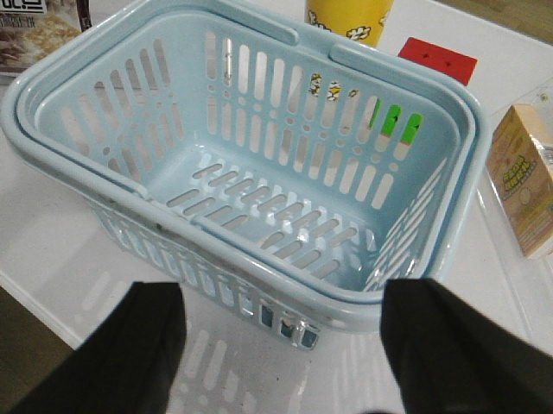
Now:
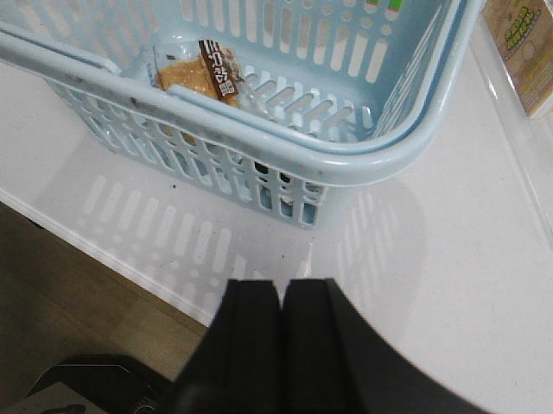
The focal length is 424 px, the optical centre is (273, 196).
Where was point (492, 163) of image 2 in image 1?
[491, 300]
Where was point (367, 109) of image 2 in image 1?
[371, 232]
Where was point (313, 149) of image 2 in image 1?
[322, 294]
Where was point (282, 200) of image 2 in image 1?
[283, 322]
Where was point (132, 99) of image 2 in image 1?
[158, 225]
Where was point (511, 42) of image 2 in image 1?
[508, 185]
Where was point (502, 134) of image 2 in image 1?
[500, 271]
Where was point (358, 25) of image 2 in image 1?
[367, 159]
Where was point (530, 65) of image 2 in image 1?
[526, 209]
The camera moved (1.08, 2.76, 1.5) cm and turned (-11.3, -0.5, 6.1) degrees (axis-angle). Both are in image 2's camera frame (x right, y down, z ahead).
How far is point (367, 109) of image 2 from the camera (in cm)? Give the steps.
In image 1: (371, 232)
Lens distortion: small
Without the rotation = (371, 232) rotated by (11.3, 0.5, -6.1) degrees = (374, 137)
Shift in y = 137 - 109 = 28 px
Pixels from centre = 137 - 196 = -59 px
Depth = (focal length * move down - pixels from centre * move ahead) / shift = (424 * 2.76 - (-59) * 1.5) / 28 = (1170.24 - (-88.5)) / 28 = 1258.74 / 28 = 45.0 cm
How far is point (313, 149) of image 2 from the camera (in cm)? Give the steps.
In image 1: (322, 294)
Lens distortion: small
Without the rotation = (322, 294) rotated by (11.3, 0.5, -6.1) degrees = (330, 203)
Shift in y = 203 - 149 = 54 px
Pixels from centre = 203 - 196 = 7 px
Depth = (focal length * move down - pixels from centre * move ahead) / shift = (424 * 2.76 - 7 * 1.5) / 54 = (1170.24 - 10.5) / 54 = 1159.74 / 54 = 21.5 cm
